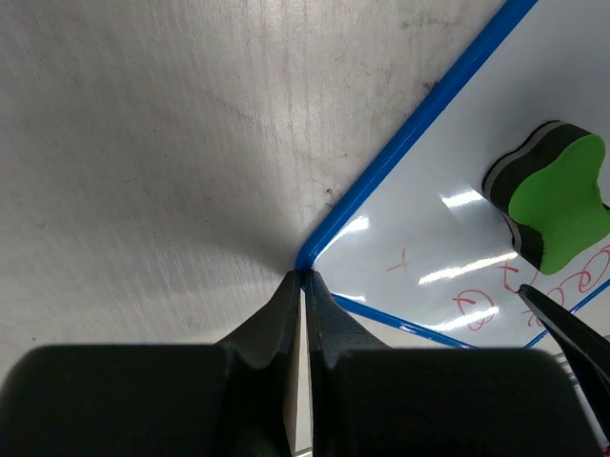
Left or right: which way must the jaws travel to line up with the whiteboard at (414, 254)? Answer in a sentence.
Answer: Relative to the gripper, the whiteboard at (414, 254) is on the right.
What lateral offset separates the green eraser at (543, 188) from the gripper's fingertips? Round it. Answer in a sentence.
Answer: The side-to-side move that centers the gripper on the green eraser at (543, 188) is 0.09m to the right.
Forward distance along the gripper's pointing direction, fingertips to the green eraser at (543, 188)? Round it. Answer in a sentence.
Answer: Moving straight along its axis, the tool tip reaches the level of the green eraser at (543, 188) after 0.02m.
